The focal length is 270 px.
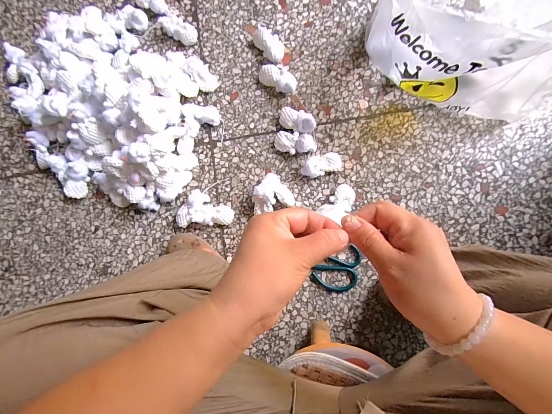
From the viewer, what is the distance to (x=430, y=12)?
1.287ft

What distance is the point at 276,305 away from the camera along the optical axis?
0.618 feet

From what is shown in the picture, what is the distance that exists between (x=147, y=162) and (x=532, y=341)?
594mm

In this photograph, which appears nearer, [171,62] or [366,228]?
[366,228]

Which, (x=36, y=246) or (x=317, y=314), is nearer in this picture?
(x=317, y=314)

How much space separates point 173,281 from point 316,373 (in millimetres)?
259

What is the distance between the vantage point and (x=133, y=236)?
638mm

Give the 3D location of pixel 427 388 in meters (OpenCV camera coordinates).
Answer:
(0.160, 0.191, 0.290)

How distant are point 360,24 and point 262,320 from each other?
2.345 ft

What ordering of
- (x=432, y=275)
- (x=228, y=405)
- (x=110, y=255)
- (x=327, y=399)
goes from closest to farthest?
(x=432, y=275), (x=228, y=405), (x=327, y=399), (x=110, y=255)

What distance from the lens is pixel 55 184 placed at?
0.665 meters

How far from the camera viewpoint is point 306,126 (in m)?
0.594

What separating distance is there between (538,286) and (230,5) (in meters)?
0.810

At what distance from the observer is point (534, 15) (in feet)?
1.997

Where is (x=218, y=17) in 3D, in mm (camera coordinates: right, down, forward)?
(-143, -470, 680)

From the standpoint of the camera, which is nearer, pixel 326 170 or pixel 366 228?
pixel 366 228

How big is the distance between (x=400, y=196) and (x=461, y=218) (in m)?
0.135

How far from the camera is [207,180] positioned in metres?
0.637

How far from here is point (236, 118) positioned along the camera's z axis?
0.647 m

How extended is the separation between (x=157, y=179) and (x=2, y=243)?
1.449 feet

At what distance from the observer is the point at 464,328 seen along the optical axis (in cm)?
17.9

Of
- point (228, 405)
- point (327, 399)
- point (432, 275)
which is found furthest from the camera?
point (327, 399)

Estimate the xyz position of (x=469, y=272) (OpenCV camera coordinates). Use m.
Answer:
(0.281, 0.095, 0.398)
